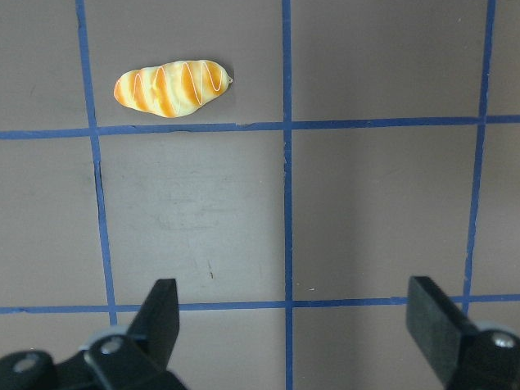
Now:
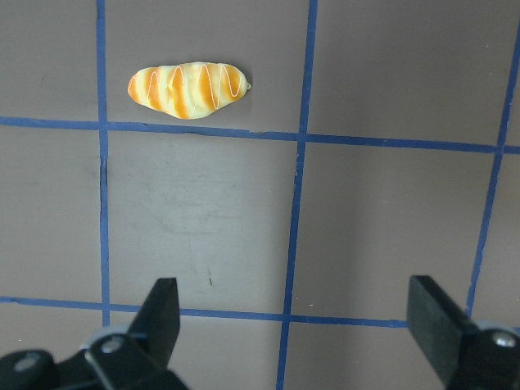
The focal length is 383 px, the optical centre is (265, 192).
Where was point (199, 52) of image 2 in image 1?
[180, 52]
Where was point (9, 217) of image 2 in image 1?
[11, 229]
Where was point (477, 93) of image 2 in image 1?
[455, 67]
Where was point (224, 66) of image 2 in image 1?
[205, 62]
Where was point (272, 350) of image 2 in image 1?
[278, 337]
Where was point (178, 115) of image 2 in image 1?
[164, 114]
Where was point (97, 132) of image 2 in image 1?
[88, 138]
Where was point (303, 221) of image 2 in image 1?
[296, 208]
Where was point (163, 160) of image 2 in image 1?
[154, 160]
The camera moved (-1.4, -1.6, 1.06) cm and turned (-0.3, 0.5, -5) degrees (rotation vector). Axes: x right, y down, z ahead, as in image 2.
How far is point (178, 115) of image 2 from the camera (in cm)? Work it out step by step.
Match in image 1: (164, 114)
Lens distortion: small
Without the rotation = (164, 114) rotated by (0.3, -0.5, 5) degrees = (168, 103)
Shift in y = 103 − 115 = -12 px
Pixels from centre = 103 − 192 = -89 px
Depth = (focal length × move down − pixels from centre × move ahead) ÷ shift = (383 × (-1.6) − (-89) × 1.06) ÷ (-12) = (-612.8 − (-94.34)) ÷ (-12) = -518.46 ÷ (-12) = 43.2 cm
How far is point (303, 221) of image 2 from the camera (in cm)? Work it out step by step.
Match in image 1: (296, 208)
Lens distortion: small
Without the rotation = (296, 208) rotated by (0.3, -0.5, 5) degrees = (291, 208)
Shift in y = 208 − 221 = -13 px
Pixels from centre = 208 − 192 = 16 px
Depth = (focal length × move down − pixels from centre × move ahead) ÷ shift = (383 × (-1.6) − 16 × 1.06) ÷ (-13) = (-612.8 − 16.96) ÷ (-13) = -629.76 ÷ (-13) = 48.4 cm
